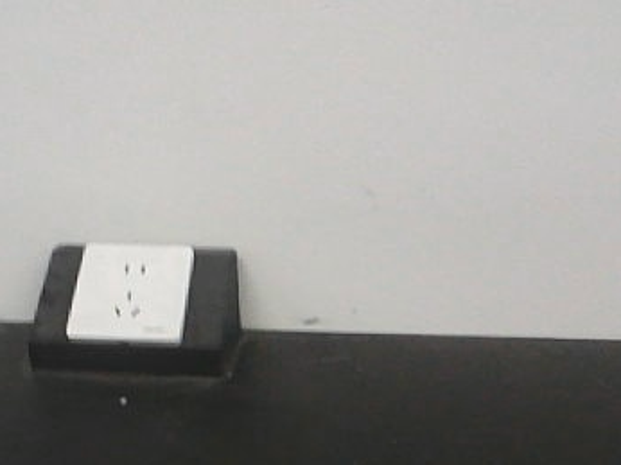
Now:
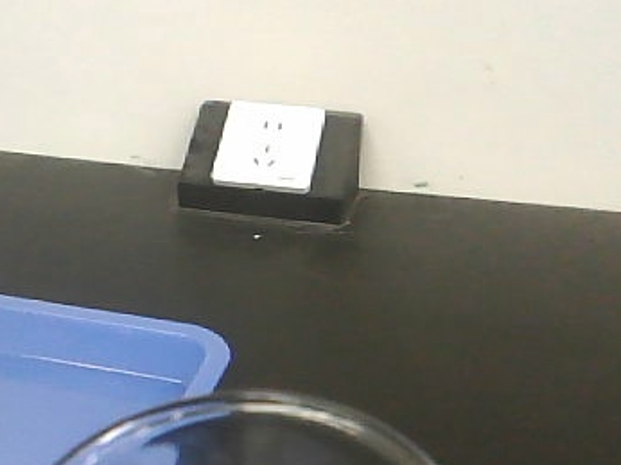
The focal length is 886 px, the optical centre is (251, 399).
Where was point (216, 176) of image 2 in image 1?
[71, 332]
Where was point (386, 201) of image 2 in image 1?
[273, 344]
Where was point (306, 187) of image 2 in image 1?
[177, 337]
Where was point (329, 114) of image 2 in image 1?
[198, 251]
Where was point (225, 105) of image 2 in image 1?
[78, 249]
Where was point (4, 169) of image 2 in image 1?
out of view
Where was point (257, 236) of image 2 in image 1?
[124, 400]
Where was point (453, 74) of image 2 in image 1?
[332, 201]
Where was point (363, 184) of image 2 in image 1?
[245, 324]
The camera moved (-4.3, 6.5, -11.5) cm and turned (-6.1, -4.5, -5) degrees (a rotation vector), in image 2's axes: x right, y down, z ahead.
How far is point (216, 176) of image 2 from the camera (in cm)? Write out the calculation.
Match in image 1: (71, 332)
Lens distortion: small
Corrected for the turn = (71, 332) rotated by (6.1, 4.5, 5) degrees = (151, 225)
Parallax in x = 151 - 216 = -65 px
Pixels from centre = 151 - 251 = -100 px
Depth = (focal length * move right - pixels from centre * move ahead) / parallax = (886 * (-4.3) - (-100) * (-11.5)) / (-65) = (-3809.8 - 1150) / (-65) = -4959.8 / (-65) = 76.3 cm
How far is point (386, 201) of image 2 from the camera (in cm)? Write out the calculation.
Match in image 1: (273, 344)
Lens distortion: small
Corrected for the turn = (273, 344) rotated by (6.1, 4.5, 5) degrees = (353, 253)
Parallax in y = 253 - 201 = 52 px
Pixels from centre = 253 - 399 = -146 px
Depth = (focal length * move down - pixels from centre * move ahead) / parallax = (886 * 6.5 - (-146) * (-11.5)) / 52 = (5759 - 1679) / 52 = 4080 / 52 = 78.5 cm
